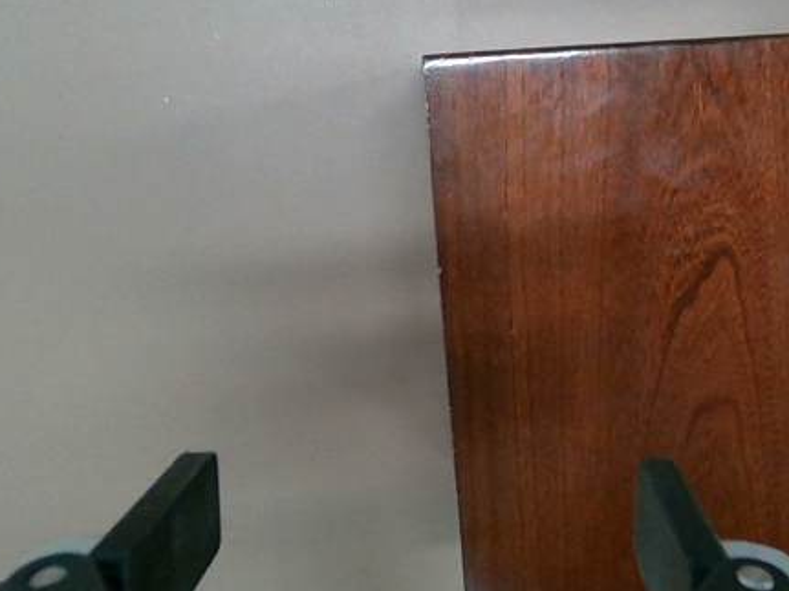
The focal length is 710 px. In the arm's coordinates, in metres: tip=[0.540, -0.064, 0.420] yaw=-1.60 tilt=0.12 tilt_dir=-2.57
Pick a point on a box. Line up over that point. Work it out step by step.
Box: pixel (670, 308)
Where the gripper would land: (426, 186)
Gap right in the image ≈ 0.133 m
Gap up in the image ≈ -0.040 m
Image right, in the arm's axes = (cos(yaw), sin(yaw)) = (cos(-1.60), sin(-1.60)) = (-0.029, -1.000)
Image up, in the arm's axes = (-sin(yaw), cos(yaw)) = (1.000, -0.029)
Move = gap right × image right + gap up × image up = 0.133 × (-0.029, -1.000) + (-0.040) × (1.000, -0.029) = (-0.044, -0.132) m
Goal = tip + move = (0.540, -0.064) + (-0.044, -0.132) = (0.496, -0.196) m
Length of the move = √((-0.044)² + (-0.132)²) = 0.139 m
Already lined up (within 0.02 m)? 0.139 ≥ 0.02, so no
